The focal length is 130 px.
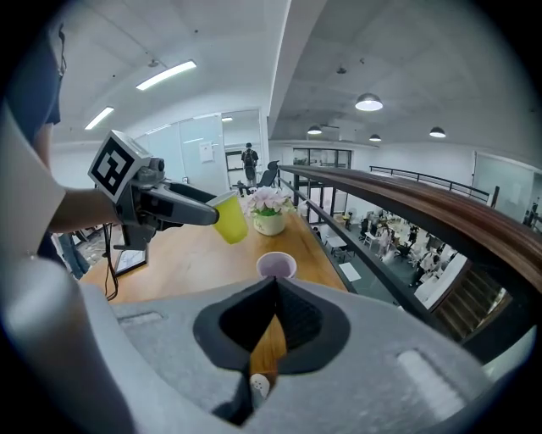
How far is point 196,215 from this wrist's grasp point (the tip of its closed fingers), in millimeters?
114

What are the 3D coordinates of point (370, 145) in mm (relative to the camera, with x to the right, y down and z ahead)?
(4203, -2992, 4414)

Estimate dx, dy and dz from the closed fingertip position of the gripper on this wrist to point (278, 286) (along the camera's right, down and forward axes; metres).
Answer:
(0.010, 0.006, -0.011)

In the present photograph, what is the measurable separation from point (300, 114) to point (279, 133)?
3.808 ft

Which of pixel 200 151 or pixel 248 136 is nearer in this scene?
pixel 200 151

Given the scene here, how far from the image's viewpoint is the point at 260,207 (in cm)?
40.2

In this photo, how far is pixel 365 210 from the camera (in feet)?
18.347

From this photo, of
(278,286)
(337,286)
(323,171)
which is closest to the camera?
(278,286)

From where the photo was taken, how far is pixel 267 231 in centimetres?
47.0

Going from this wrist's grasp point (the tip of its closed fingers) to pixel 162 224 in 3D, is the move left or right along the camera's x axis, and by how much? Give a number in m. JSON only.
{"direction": "left", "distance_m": 0.168}

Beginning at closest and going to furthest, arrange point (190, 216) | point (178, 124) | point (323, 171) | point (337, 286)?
point (190, 216)
point (337, 286)
point (323, 171)
point (178, 124)

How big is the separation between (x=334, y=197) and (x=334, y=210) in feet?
2.565

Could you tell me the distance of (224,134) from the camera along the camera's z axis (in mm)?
3036

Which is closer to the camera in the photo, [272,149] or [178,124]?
[178,124]

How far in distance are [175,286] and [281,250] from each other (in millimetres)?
322

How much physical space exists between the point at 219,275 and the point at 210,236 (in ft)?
0.766

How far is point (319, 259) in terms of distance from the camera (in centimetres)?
34.2

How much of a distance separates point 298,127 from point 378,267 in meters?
5.909

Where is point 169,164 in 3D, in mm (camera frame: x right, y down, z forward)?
(-2702, -1270, 2657)

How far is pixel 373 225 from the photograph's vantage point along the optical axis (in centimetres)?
472.3

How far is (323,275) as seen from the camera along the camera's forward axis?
29.1 cm

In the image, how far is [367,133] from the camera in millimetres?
4143

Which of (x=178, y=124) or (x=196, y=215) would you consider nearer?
(x=196, y=215)

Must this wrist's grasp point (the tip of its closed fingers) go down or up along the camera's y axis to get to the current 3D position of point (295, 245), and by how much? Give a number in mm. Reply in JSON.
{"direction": "down", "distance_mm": 51}

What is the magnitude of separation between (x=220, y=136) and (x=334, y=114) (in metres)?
4.363

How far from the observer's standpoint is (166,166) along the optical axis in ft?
8.708

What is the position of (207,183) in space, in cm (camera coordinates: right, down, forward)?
(-169.6, -76.9, 297.6)
